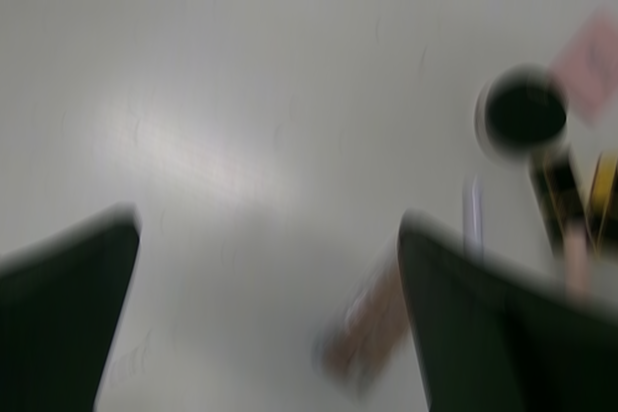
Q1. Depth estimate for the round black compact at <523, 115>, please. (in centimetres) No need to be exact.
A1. 37

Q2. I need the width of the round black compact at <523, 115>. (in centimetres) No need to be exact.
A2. 7

